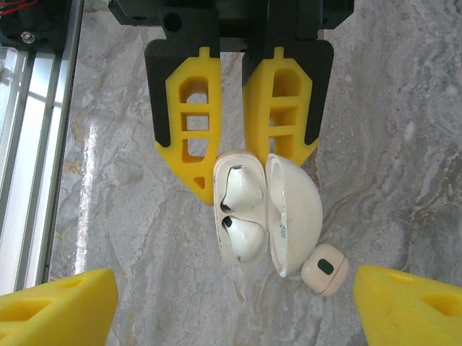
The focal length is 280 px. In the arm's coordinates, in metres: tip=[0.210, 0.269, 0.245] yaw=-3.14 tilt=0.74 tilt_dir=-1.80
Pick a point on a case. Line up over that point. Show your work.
Case: at (225, 216)
Where the gripper would land: (192, 258)
Gap right in the image: about -0.001 m
Gap up in the image: about 0.023 m
Image right, in the arm's axes = (cos(yaw), sin(yaw)) = (cos(-3.14), sin(-3.14)) = (-1.000, -0.002)
Image up, in the arm's axes = (-sin(yaw), cos(yaw)) = (0.002, -1.000)
Move = gap right * image right + gap up * image up = -0.001 * (-1.000, -0.002) + 0.023 * (0.002, -1.000) = (0.001, -0.023) m
New position = tip + move = (0.210, 0.269) + (0.001, -0.023) = (0.211, 0.246) m
Length of the move = sqrt(0.001^2 + (-0.023)^2) = 0.023 m
Lined up before moving (within 0.02 m)? 0.023 >= 0.02, so no
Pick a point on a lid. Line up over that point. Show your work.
Lid: at (294, 211)
Where the gripper would land: (192, 258)
Gap right in the image: about 0.019 m
Gap up in the image: about 0.022 m
Image right, in the arm's axes = (cos(yaw), sin(yaw)) = (cos(-3.14), sin(-3.14)) = (-1.000, -0.002)
Image up, in the arm's axes = (-sin(yaw), cos(yaw)) = (0.002, -1.000)
Move = gap right * image right + gap up * image up = 0.019 * (-1.000, -0.002) + 0.022 * (0.002, -1.000) = (-0.019, -0.022) m
New position = tip + move = (0.210, 0.269) + (-0.019, -0.022) = (0.191, 0.247) m
Length of the move = sqrt((-0.019)^2 + (-0.022)^2) = 0.029 m
Lined up before moving (within 0.02 m)? 0.029 >= 0.02, so no
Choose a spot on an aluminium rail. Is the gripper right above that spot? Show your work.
Aluminium rail: at (28, 144)
Where the gripper would land: (192, 258)
Gap right in the image: about -0.189 m
Gap up in the image: about 0.125 m
Image right, in the arm's axes = (cos(yaw), sin(yaw)) = (cos(-3.14), sin(-3.14)) = (-1.000, -0.002)
Image up, in the arm's axes = (-sin(yaw), cos(yaw)) = (0.002, -1.000)
Move = gap right * image right + gap up * image up = -0.189 * (-1.000, -0.002) + 0.125 * (0.002, -1.000) = (0.189, -0.125) m
New position = tip + move = (0.210, 0.269) + (0.189, -0.125) = (0.399, 0.144) m
Length of the move = sqrt(0.189^2 + (-0.125)^2) = 0.227 m
Lined up (within 0.02 m)? 0.227 >= 0.02, so no
